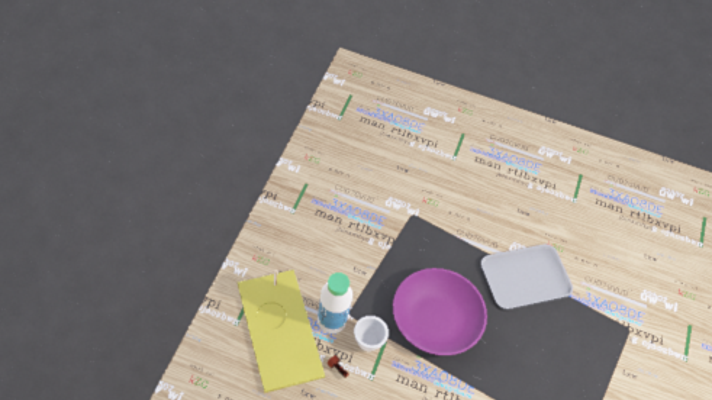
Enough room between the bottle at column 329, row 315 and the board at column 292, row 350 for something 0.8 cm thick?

Yes

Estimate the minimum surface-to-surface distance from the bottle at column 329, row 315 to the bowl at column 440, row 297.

6.5 cm

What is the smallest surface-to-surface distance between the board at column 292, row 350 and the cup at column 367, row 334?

5.7 cm

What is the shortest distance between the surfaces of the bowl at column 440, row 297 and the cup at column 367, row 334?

1.8 cm

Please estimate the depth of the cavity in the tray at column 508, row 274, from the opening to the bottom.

0.9 cm

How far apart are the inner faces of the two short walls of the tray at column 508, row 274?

12.2 cm

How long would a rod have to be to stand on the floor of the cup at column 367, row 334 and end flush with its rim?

3.4 cm

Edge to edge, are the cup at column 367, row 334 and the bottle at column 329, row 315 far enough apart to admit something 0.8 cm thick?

Yes

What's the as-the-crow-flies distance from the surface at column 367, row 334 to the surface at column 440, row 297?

12.9 cm

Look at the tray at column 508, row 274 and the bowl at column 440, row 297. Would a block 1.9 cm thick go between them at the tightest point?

Yes

